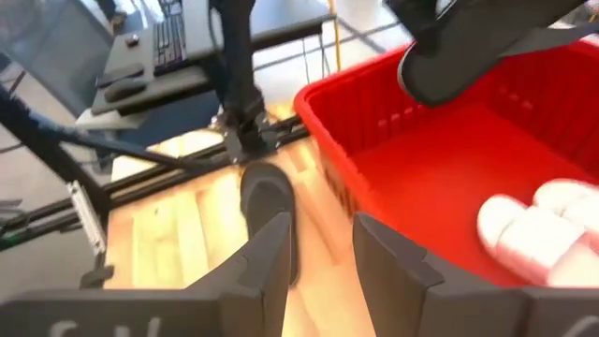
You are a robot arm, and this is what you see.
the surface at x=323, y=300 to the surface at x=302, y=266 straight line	6.9 cm
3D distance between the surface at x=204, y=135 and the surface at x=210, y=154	9.8 cm
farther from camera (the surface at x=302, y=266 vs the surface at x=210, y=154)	The surface at x=210, y=154
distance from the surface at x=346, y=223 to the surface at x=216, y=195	29.3 cm
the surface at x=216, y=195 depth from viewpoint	67.4 cm
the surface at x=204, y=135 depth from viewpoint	82.0 cm
